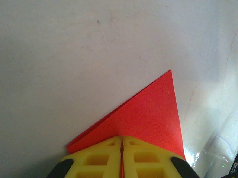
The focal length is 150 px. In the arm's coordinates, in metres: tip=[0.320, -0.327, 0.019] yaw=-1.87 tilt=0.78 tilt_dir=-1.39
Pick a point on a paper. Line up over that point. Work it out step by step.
Paper: pixel (148, 115)
Going straight down, the gripper lands at: (120, 142)
Error right in the picture ≈ 0.028 m
Error up in the picture ≈ 0.013 m
Picture right, in the arm's axes = (cos(yaw), sin(yaw)) = (cos(-1.87), sin(-1.87)) = (-0.295, -0.956)
Picture up, in the arm's axes = (-sin(yaw), cos(yaw)) = (0.956, -0.295)
Move = error right × picture right + error up × picture up = 0.028 × (-0.295, -0.956) + 0.013 × (0.956, -0.295) = (0.004, -0.031) m
Goal = tip + move = (0.320, -0.327) + (0.004, -0.031) = (0.324, -0.358) m
Length of the move = √(0.004² + (-0.031)²) = 0.031 m
Lined up before moving (within 0.02 m)? 0.031 ≥ 0.02, so no
